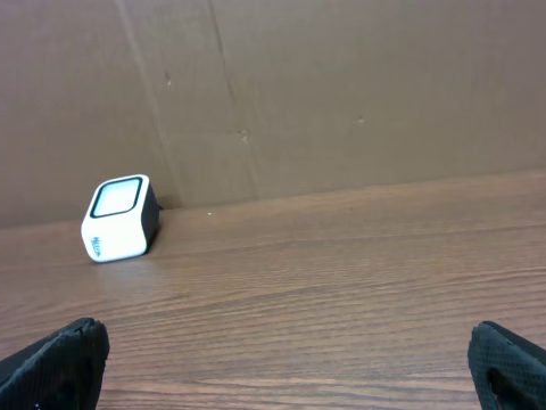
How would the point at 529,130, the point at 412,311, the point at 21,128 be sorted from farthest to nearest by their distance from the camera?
the point at 21,128, the point at 529,130, the point at 412,311

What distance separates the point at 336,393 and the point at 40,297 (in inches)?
16.68

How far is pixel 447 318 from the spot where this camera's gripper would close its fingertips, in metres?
0.28

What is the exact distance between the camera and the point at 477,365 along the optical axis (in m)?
0.09

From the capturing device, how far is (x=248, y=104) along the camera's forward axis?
59.6 centimetres

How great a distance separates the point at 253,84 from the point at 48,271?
1.383ft

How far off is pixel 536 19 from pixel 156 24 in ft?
1.78

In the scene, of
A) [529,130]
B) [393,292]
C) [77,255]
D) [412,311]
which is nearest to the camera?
[412,311]

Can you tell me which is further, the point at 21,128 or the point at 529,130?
the point at 21,128

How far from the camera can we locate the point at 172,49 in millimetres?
581

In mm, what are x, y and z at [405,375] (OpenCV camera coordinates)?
(105, 134, 284)

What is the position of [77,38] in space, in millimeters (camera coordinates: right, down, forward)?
(-310, -266, 602)

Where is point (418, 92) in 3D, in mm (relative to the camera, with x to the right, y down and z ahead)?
(219, -169, 541)

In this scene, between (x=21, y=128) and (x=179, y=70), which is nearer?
(x=179, y=70)

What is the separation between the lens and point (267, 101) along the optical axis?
58.9 cm

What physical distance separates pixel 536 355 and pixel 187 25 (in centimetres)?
60.4

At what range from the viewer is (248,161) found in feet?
2.10

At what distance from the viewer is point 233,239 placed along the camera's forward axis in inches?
21.47

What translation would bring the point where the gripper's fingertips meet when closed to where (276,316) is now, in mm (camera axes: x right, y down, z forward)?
(-1, 79, 283)

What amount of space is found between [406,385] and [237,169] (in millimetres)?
454

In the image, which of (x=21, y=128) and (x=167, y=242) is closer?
(x=167, y=242)

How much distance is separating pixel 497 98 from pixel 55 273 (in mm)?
706

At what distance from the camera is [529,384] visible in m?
0.07

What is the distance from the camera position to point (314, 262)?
1.478ft

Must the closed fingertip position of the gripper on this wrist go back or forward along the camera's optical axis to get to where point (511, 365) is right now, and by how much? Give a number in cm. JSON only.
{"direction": "back", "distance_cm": 2.0}

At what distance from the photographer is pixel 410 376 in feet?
0.93

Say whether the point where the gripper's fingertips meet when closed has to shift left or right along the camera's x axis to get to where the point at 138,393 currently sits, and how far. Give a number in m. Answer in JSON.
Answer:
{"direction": "left", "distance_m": 0.123}
